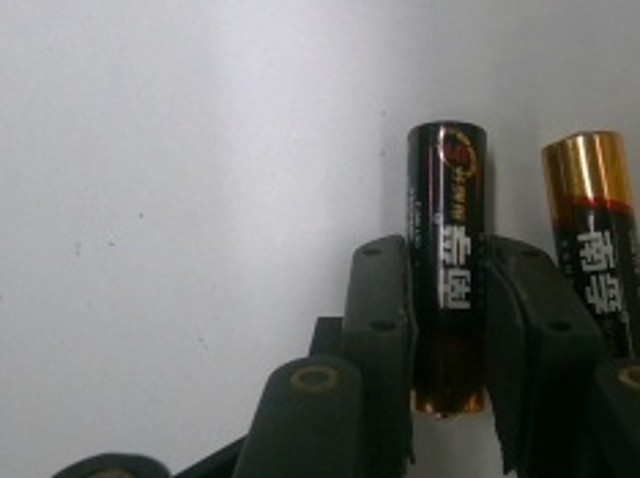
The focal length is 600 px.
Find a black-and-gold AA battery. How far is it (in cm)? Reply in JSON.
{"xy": [586, 173], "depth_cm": 10.1}
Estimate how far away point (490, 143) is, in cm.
11.4
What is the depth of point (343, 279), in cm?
11.1
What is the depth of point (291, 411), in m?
0.064
